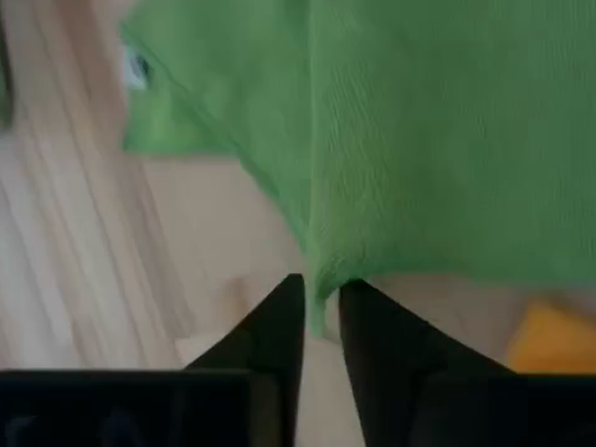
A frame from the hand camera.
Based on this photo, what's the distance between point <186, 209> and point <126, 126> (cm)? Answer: 7 centimetres
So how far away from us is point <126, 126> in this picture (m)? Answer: 0.24 metres
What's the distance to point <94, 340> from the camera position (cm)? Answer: 28 centimetres
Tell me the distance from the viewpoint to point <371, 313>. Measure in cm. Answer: 8 centimetres
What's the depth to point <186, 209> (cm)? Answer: 23 centimetres
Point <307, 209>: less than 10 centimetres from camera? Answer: nope
